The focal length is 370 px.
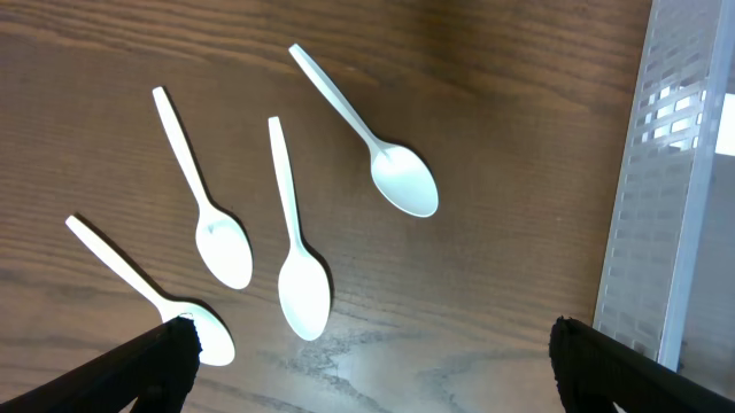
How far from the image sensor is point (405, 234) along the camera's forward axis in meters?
0.281

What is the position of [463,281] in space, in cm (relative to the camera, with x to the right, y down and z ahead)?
(6.9, 5.5, 27.9)

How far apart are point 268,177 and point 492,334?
0.676 feet

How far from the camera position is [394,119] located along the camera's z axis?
0.930 feet

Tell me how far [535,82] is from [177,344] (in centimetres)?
28.8

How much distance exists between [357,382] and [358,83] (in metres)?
0.227

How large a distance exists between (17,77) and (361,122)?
27.7 centimetres

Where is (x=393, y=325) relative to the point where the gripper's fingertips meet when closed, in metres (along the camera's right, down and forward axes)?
(0.018, 0.055, 0.184)

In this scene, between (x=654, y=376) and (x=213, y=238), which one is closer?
(x=654, y=376)

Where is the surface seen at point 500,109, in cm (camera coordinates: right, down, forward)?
(9.8, -7.4, 28.1)

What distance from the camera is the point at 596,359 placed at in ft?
0.247

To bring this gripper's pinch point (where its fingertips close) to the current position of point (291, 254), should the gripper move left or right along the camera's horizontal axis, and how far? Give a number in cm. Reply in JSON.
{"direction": "left", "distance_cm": 5.9}

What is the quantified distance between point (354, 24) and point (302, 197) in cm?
13.9

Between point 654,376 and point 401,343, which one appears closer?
point 654,376

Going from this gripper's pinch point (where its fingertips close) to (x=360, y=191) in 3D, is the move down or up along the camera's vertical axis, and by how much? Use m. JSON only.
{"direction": "up", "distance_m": 0.046}

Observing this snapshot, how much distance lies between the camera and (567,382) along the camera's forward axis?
0.087 m

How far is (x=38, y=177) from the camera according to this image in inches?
11.50

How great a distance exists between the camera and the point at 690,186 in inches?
7.70

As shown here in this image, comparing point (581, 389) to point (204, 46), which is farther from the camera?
point (204, 46)

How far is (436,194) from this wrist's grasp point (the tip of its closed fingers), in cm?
19.0

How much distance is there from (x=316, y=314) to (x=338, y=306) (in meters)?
0.017

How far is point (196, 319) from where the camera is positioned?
283 millimetres

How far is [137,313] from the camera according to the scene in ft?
0.940

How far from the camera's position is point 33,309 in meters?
0.289

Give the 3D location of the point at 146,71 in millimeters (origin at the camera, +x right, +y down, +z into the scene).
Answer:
(-177, -107, 291)
